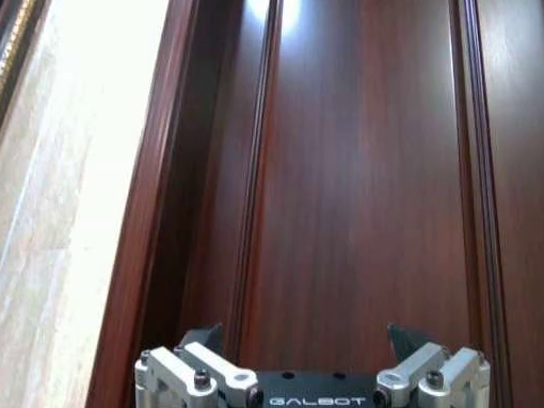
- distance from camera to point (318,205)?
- 637 mm
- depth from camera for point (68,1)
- 1029 mm
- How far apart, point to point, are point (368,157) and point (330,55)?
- 212 mm
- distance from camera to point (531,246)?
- 475 mm
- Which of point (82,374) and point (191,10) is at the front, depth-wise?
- point (82,374)
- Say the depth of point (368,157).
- 626 mm
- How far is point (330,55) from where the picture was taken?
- 737 mm
